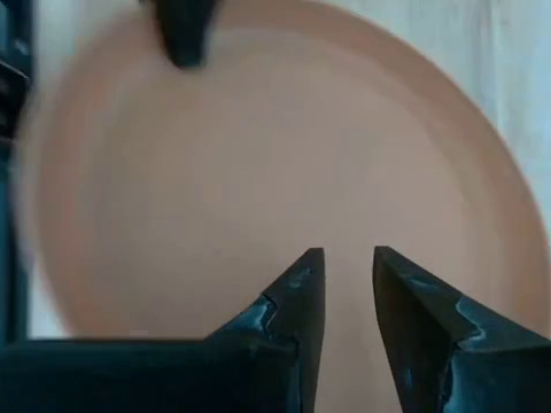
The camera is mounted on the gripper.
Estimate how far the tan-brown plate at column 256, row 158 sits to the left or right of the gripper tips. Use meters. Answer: My estimate is 0.047 m to the left.
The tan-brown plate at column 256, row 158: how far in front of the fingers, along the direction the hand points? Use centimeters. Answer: 14.5 cm in the pointing direction.
